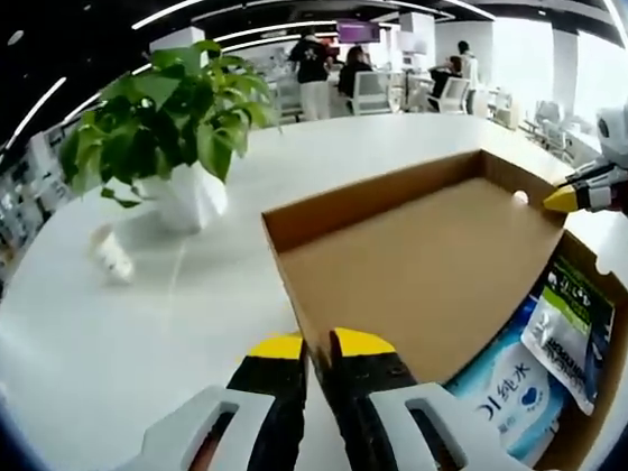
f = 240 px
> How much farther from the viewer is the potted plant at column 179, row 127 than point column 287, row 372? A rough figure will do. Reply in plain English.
Estimated 170 millimetres.
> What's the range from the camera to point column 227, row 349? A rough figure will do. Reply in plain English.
221 millimetres.
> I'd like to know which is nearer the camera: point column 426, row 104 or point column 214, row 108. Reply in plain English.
Pretty sure it's point column 214, row 108.
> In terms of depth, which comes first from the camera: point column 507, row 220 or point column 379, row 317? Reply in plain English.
Point column 379, row 317 is nearer the lens.
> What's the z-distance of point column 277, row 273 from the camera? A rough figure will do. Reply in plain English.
Around 296 millimetres.
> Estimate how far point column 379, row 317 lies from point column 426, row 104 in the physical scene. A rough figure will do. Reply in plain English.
About 3312 millimetres apart.
